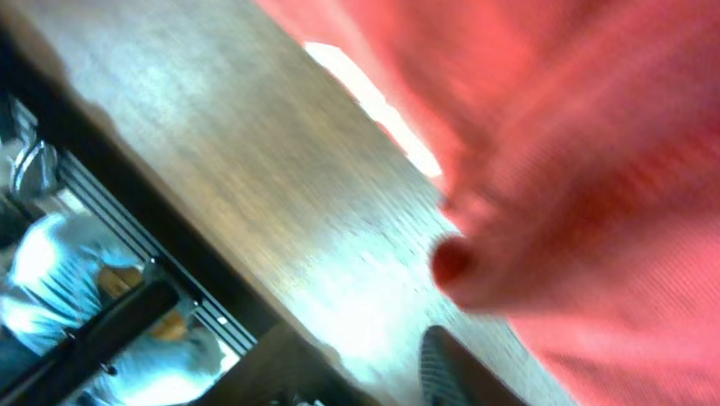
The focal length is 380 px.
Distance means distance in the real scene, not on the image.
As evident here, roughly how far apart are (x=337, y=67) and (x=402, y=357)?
0.16 metres

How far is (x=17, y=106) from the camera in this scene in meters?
0.23

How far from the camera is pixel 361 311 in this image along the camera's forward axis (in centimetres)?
19.9

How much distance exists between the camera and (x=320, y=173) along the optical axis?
0.507 ft

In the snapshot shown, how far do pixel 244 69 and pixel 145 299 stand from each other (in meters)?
0.18

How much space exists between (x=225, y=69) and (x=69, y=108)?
0.520 ft

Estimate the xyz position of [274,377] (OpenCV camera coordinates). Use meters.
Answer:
(-0.016, 0.034, 0.073)

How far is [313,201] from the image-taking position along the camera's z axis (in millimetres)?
167

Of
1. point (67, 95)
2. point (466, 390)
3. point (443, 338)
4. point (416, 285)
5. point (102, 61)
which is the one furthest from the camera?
point (67, 95)

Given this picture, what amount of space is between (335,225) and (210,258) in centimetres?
12.6

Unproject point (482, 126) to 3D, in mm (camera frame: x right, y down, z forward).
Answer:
(28, -17, 86)

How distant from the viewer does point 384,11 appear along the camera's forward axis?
0.09 meters

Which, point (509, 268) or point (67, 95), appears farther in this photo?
point (67, 95)

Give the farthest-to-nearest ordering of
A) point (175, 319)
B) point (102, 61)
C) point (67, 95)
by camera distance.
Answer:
point (175, 319), point (67, 95), point (102, 61)

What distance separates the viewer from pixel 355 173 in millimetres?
144

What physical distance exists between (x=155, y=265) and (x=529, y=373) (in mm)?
230

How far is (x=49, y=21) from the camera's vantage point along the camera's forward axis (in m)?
0.19

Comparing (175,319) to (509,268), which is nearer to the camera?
(509,268)

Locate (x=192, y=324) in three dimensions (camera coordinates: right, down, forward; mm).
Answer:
(-123, 90, 279)

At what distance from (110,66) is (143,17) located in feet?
0.16

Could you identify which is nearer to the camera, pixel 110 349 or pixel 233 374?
pixel 233 374

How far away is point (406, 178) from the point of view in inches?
5.26

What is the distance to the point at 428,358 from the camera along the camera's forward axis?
0.09 meters
